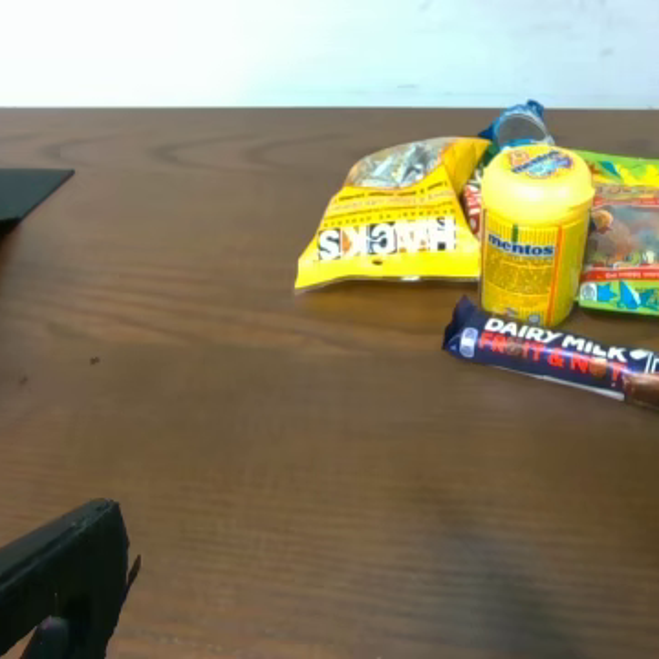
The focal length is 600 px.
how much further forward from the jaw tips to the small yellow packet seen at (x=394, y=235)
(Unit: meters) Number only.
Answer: 0.282
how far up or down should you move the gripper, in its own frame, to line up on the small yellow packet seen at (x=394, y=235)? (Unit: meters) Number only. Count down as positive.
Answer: 0.029
